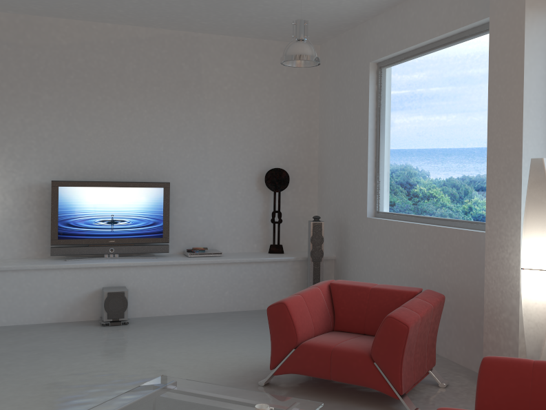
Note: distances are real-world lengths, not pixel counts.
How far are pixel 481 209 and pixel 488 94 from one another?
3.59 feet

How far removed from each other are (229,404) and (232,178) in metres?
4.74

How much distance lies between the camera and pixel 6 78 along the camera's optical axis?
719 cm

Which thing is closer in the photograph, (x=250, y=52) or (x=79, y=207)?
(x=79, y=207)

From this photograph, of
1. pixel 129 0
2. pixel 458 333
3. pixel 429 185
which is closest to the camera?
pixel 458 333

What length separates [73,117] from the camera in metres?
7.44

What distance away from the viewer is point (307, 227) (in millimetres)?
8465

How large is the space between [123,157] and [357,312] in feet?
12.9

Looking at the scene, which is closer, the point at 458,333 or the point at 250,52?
the point at 458,333

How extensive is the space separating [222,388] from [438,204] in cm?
304

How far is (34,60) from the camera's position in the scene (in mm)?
7274

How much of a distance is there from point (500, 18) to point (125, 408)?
3.78 metres

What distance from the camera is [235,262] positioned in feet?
24.5

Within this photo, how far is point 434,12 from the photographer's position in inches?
226

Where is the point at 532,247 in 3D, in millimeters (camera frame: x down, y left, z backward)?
(278, -1688, -3908)

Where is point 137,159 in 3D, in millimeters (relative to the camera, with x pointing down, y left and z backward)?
(-569, 1689, -7694)

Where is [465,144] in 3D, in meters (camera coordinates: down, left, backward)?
(-0.55, -1.76, -5.51)

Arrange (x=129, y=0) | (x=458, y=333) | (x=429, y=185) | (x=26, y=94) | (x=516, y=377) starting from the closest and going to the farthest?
(x=516, y=377) → (x=458, y=333) → (x=429, y=185) → (x=129, y=0) → (x=26, y=94)

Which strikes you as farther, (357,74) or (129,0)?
(357,74)

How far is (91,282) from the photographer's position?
23.0ft

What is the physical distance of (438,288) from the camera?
5699 millimetres

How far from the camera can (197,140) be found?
7.93 meters

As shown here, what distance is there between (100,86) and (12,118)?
1.07 metres
